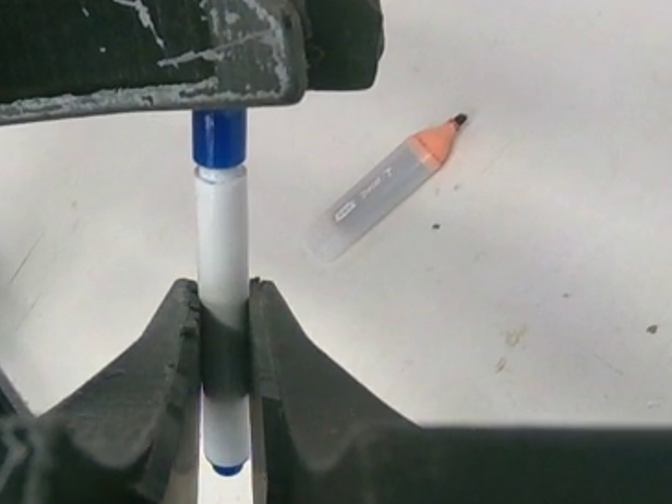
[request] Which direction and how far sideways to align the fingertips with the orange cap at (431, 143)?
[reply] right: 9.9 centimeters
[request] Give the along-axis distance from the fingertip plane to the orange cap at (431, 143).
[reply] 17.5 centimeters
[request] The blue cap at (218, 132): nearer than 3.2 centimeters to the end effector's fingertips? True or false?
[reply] false
